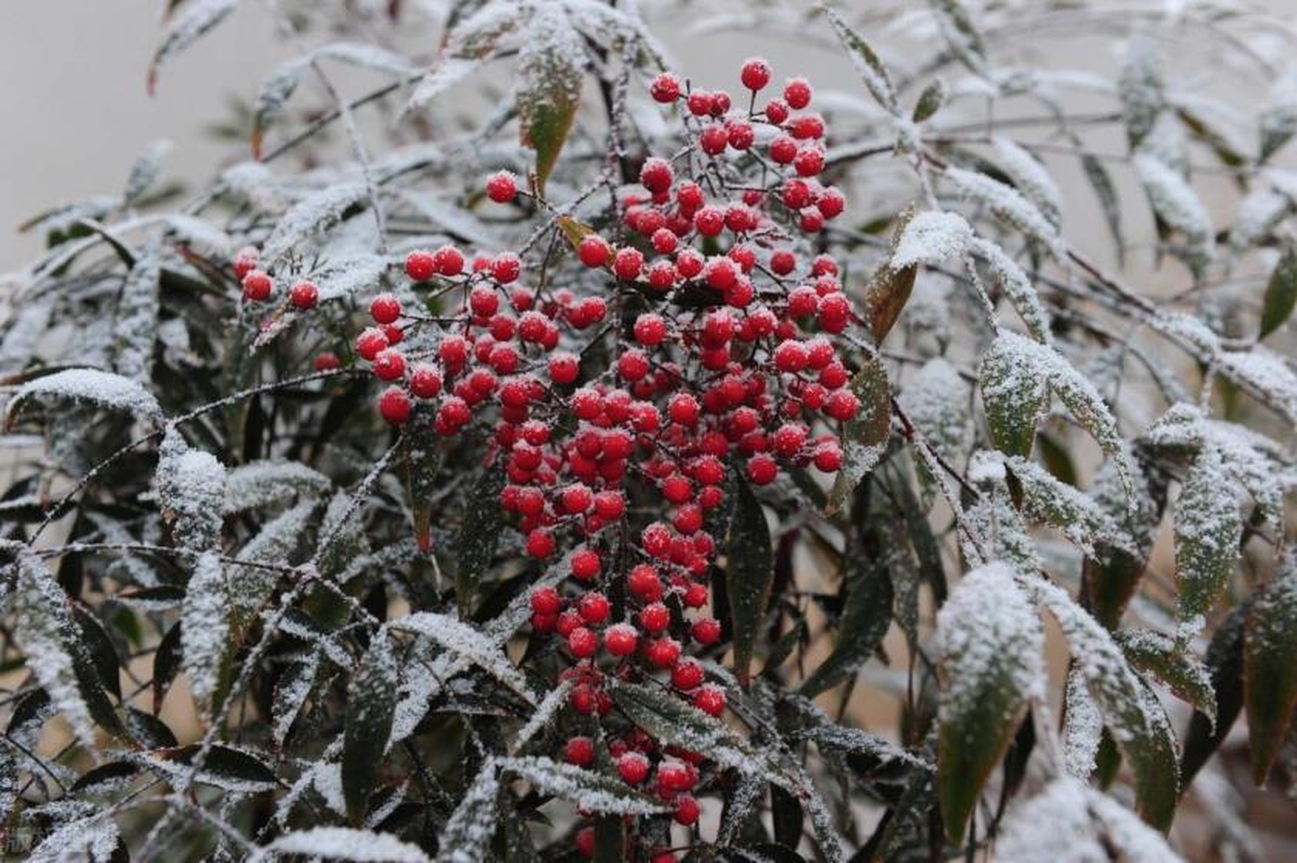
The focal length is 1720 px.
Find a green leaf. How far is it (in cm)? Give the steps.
Pixel: (981, 684)
Edge pixels: (956, 842), (1002, 564)
Size in the image = sqrt((1002 - 956)^2 + (842 - 564)^2) = 282 px
True size: about 5.8 cm
Depth = focal length * true size / size in the image = 1720 * 5.8 / 282 = 35.4 cm
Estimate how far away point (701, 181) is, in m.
0.468
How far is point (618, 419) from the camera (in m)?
0.429
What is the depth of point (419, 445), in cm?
45.7
